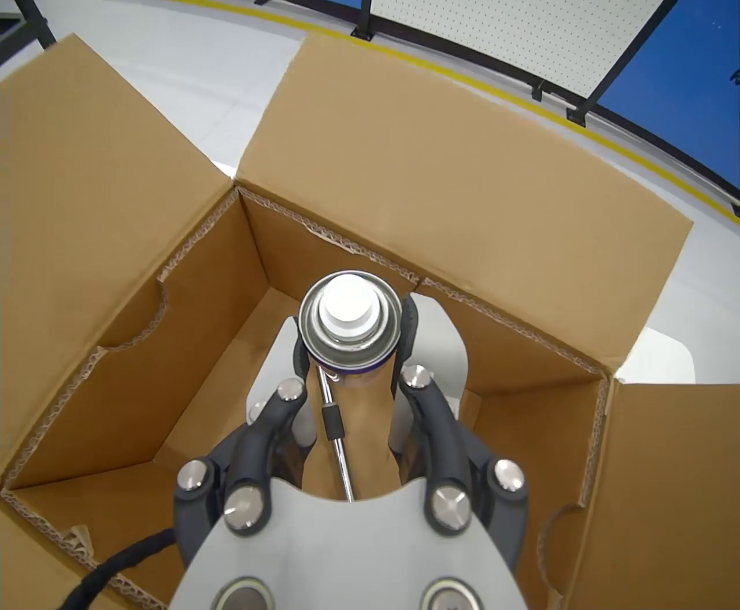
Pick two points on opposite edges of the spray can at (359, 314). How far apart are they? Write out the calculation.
Physical size: about 4.3 cm
Opposite edges: (311, 355), (391, 288)
Size in the image = sqrt((391 - 311)^2 + (355 - 288)^2) = 104 px
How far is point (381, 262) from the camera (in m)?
0.203
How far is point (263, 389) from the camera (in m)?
0.096
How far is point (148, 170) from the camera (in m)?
0.163
